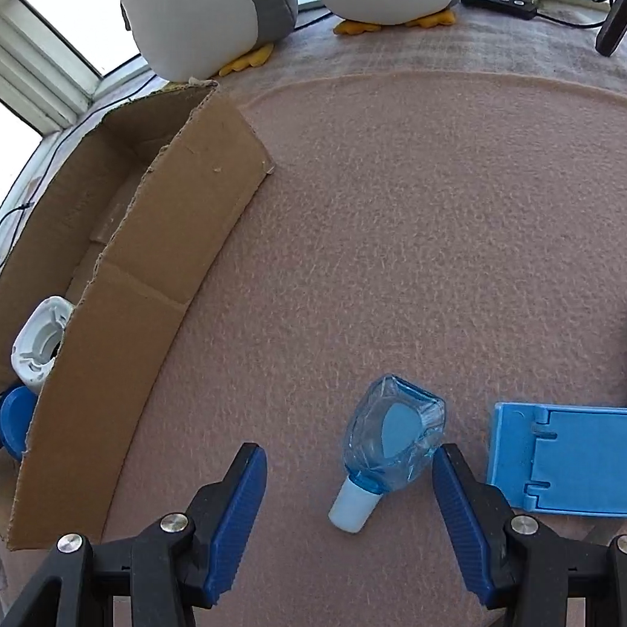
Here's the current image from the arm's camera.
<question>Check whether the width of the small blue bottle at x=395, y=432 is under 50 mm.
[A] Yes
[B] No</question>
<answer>A</answer>
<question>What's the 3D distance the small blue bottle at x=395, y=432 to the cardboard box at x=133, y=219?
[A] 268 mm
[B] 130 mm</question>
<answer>B</answer>
